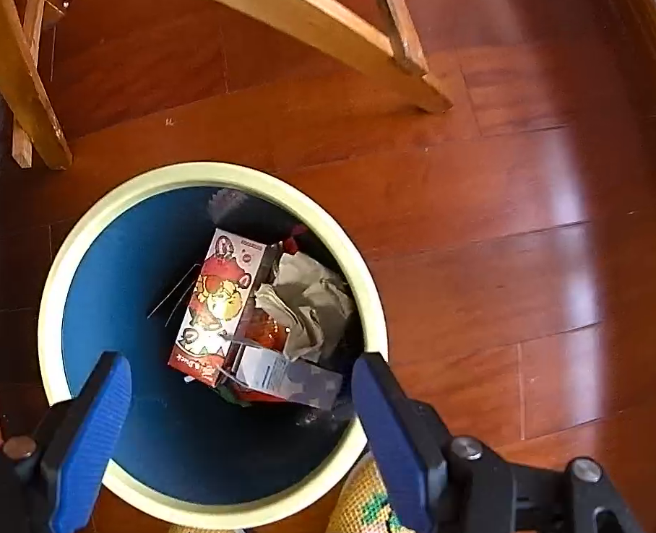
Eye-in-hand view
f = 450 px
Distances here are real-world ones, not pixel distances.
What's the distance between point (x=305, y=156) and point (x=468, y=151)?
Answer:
~19.7 cm
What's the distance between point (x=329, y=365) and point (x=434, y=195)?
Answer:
~23.8 cm
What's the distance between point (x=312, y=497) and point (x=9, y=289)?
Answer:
~56.5 cm
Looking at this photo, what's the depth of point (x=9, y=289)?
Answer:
~54.2 cm
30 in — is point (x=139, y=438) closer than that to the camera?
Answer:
Yes
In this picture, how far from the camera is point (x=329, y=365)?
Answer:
~38.0 cm
